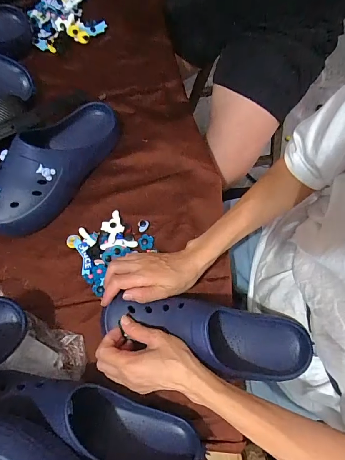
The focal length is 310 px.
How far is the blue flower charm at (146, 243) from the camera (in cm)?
50.7
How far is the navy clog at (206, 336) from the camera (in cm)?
41.8
